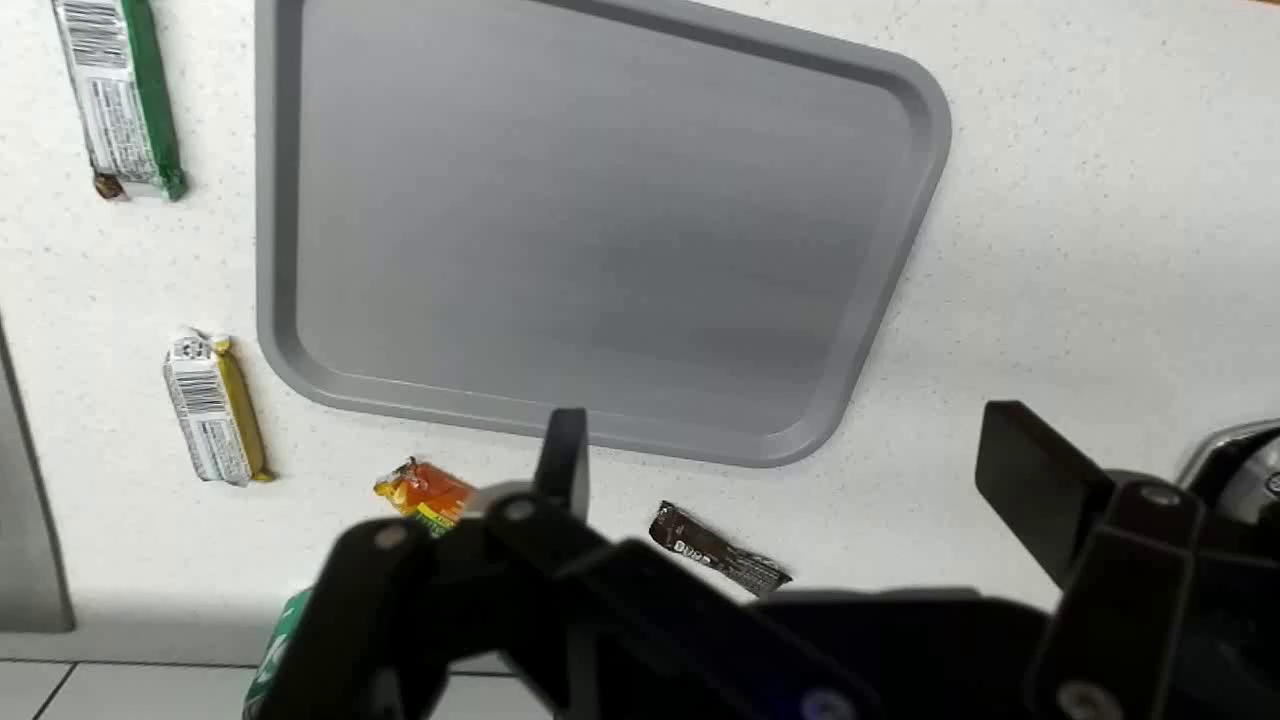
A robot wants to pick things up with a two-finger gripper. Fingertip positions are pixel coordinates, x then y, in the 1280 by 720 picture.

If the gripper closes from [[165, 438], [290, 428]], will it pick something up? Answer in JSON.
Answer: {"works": true}

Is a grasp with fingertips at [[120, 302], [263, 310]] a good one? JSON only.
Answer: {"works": false, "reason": "misses"}

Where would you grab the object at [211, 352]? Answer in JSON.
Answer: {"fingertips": [[150, 399], [282, 398]]}

